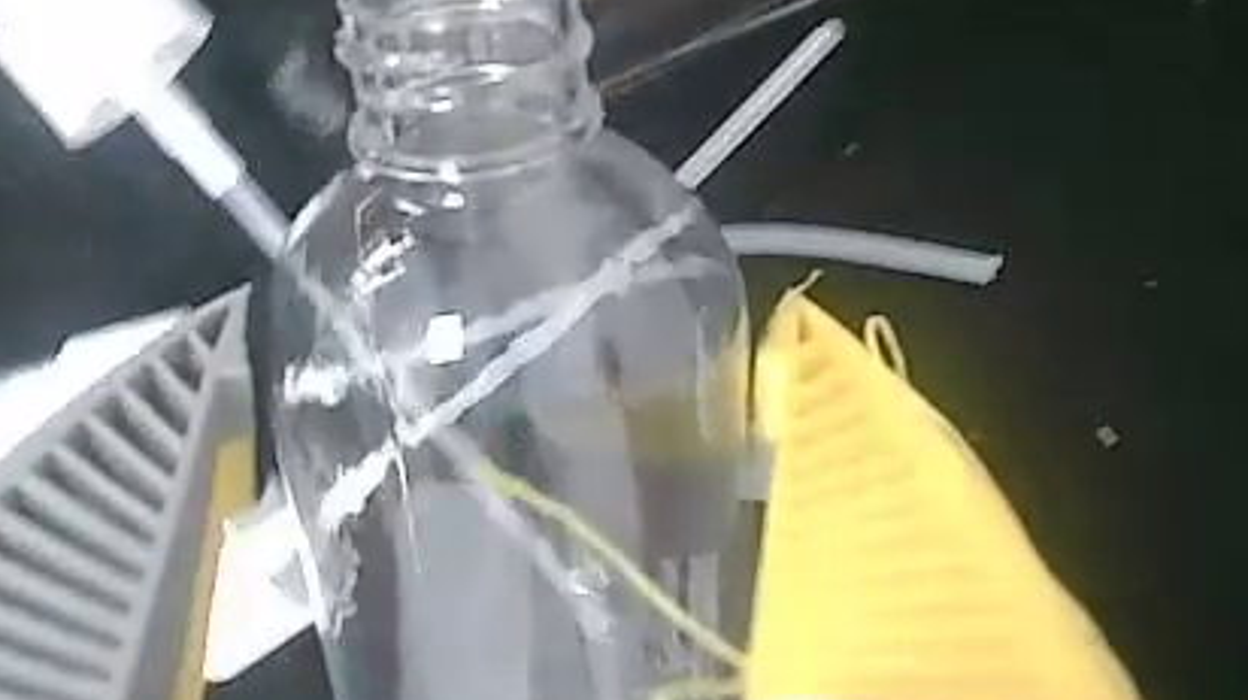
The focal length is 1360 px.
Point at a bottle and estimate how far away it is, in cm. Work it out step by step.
Location: (510, 374)
Edges: (274, 416), (743, 416)
Size in the image = 743 - 274 = 469 px
Physical size ~ 4.2 cm
Depth = focal length * physical size / size in the image = 1360 * 4.2 / 469 = 12.2 cm
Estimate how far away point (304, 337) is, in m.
0.122
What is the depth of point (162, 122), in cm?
23.0
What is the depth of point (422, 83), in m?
0.115
